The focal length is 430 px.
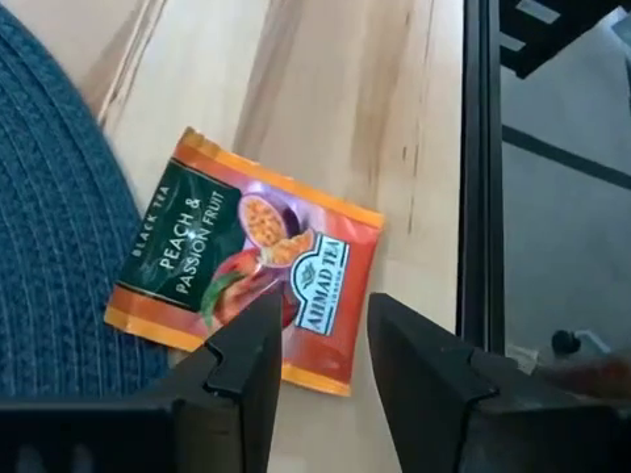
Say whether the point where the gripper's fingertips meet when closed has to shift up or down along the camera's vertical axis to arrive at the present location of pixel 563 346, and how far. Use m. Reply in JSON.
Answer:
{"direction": "down", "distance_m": 0.274}

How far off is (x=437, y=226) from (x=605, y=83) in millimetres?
1962

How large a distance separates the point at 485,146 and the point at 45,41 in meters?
0.17

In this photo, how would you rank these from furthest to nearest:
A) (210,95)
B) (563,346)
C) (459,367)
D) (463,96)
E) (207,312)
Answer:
(563,346)
(463,96)
(210,95)
(207,312)
(459,367)

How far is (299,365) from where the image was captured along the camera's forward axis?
0.13m

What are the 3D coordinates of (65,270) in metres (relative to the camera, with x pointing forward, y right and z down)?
(0.115, -0.070, 0.009)

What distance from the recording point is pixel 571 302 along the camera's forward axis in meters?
1.26

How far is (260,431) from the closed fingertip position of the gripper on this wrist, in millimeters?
42

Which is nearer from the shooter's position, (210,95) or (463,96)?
(210,95)

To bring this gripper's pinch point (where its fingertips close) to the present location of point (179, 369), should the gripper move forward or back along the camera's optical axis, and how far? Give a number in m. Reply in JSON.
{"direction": "back", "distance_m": 0.046}

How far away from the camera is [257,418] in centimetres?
6.7

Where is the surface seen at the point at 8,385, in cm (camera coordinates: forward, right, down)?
(10.3, -7.8, 3.8)

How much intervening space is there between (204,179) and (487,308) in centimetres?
11.3

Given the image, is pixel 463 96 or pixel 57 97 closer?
pixel 57 97

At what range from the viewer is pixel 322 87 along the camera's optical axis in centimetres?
17.0

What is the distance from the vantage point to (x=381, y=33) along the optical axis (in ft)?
0.62

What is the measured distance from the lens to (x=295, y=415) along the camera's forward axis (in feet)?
0.42

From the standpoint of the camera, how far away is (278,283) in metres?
0.13

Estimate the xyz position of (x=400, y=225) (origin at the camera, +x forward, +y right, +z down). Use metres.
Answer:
(0.162, 0.031, -0.004)

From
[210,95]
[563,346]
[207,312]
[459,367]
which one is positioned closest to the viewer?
[459,367]

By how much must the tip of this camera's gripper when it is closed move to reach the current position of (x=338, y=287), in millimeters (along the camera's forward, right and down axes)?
(30, 3, -3)

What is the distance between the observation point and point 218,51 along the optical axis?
0.16m

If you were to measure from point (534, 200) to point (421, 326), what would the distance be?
1421 millimetres

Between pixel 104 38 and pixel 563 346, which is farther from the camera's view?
pixel 563 346

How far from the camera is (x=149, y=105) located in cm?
14.1

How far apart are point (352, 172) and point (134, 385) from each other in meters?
0.10
